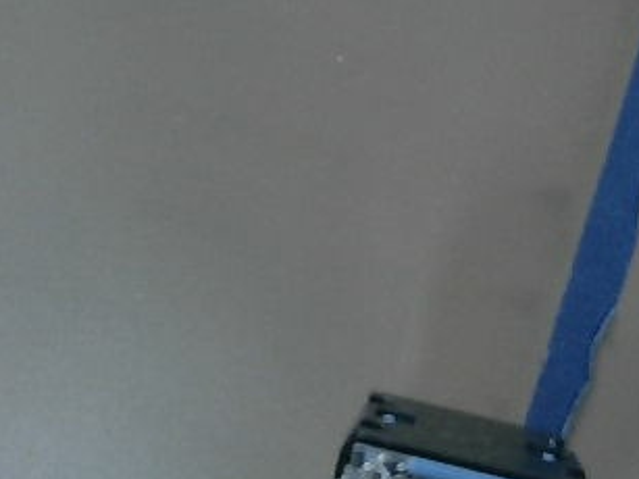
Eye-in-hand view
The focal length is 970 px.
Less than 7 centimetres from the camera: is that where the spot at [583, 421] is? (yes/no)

no

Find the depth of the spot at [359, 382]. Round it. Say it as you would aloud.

eighteen centimetres

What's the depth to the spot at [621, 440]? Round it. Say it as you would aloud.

eighteen centimetres

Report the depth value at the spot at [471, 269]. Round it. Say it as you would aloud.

eighteen centimetres

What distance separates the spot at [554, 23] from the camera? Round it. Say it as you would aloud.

seventeen centimetres

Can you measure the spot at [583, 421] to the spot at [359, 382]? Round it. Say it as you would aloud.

four centimetres

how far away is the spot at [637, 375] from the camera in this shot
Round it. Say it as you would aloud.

seventeen centimetres

